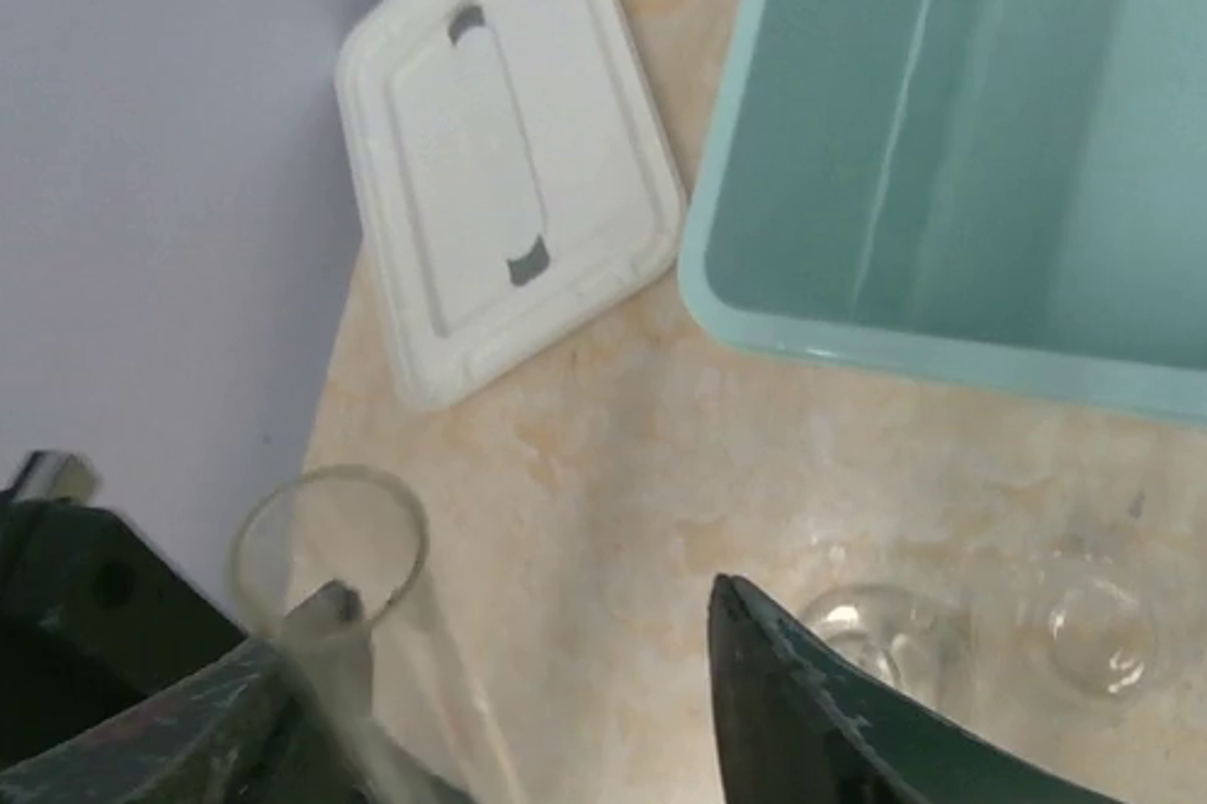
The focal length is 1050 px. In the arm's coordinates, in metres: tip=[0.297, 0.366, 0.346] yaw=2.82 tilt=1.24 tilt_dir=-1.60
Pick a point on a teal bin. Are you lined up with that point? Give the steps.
Teal bin: pixel (1120, 105)
Spot straight below the gripper: (1100, 680)
Error right in the picture ≈ 0.038 m
Error up in the picture ≈ 0.221 m
Picture right, in the arm's axes = (cos(yaw), sin(yaw)) = (cos(2.82), sin(2.82)) = (-0.949, 0.316)
Picture up, in the arm's axes = (-sin(yaw), cos(yaw)) = (-0.316, -0.949)
Move = error right * picture right + error up * picture up = 0.038 * (-0.949, 0.316) + 0.221 * (-0.316, -0.949) = (-0.106, -0.198) m
New position = tip + move = (0.297, 0.366) + (-0.106, -0.198) = (0.191, 0.168) m
Length of the move = sqrt((-0.106)^2 + (-0.198)^2) = 0.225 m
Lined up (within 0.02 m)? 0.225 >= 0.02, so no
